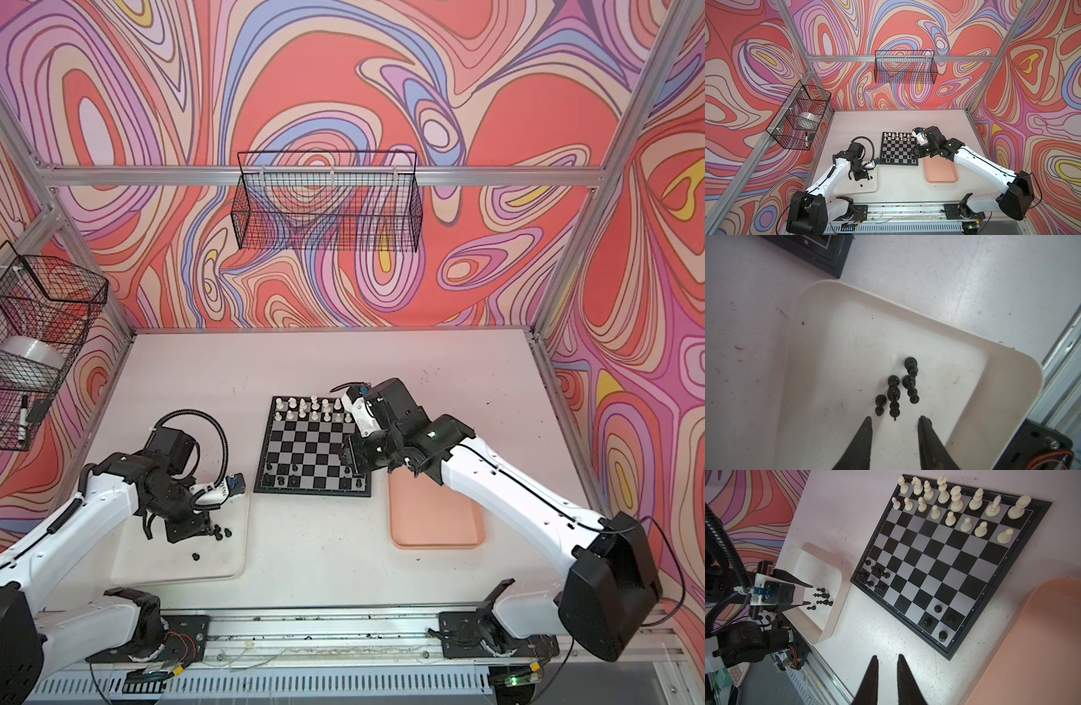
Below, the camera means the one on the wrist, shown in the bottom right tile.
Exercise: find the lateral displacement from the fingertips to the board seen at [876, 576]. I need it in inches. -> left by 0.7 inches
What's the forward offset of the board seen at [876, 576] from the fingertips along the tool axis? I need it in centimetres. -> ~20.3 centimetres
